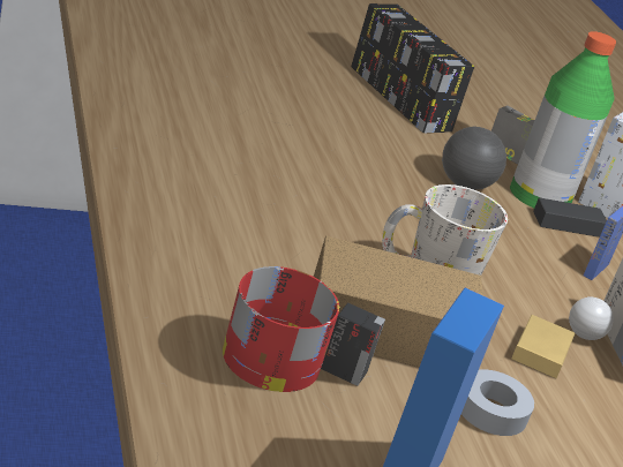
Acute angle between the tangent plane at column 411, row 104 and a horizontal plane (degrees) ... 90
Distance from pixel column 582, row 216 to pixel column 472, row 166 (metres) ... 0.13
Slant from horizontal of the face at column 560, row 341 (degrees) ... 0
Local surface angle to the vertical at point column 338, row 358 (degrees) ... 0
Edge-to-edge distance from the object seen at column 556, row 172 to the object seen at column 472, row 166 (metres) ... 0.02
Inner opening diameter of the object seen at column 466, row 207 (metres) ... 0.07
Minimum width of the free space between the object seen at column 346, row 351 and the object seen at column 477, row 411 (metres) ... 0.08
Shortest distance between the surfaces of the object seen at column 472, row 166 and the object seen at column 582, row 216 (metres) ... 0.05
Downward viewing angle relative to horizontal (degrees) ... 30
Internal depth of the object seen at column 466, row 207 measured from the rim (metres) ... 0.09
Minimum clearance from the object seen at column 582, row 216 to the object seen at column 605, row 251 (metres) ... 0.05
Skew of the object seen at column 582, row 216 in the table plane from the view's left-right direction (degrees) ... 5
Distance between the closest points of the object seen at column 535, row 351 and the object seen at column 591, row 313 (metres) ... 0.01
